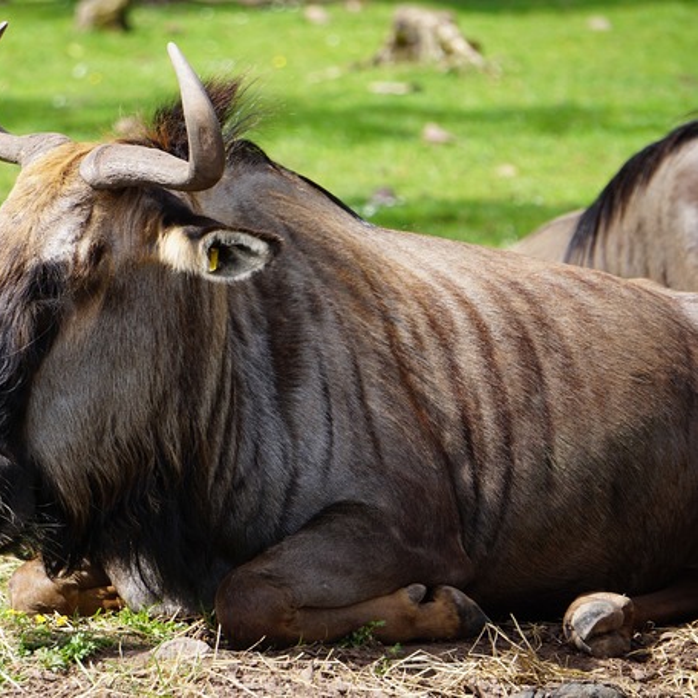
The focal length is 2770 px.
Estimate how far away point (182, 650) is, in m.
9.23
